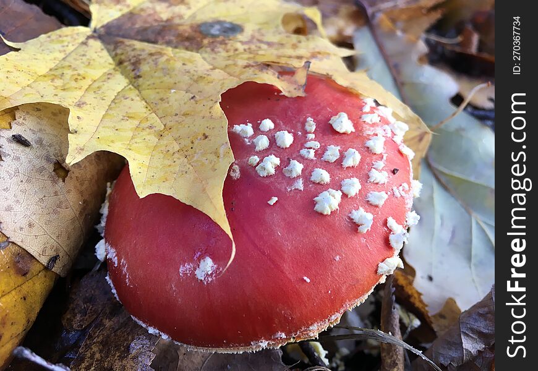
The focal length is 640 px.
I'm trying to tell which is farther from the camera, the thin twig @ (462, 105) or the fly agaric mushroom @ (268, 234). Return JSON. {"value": "thin twig"}
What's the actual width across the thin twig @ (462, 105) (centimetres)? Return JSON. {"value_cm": 0.2}
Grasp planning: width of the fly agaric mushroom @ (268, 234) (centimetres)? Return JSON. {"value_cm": 8.0}
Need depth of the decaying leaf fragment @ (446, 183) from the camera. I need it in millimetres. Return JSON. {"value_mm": 224}
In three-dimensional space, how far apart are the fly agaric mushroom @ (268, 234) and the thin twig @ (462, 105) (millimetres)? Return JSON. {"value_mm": 87}
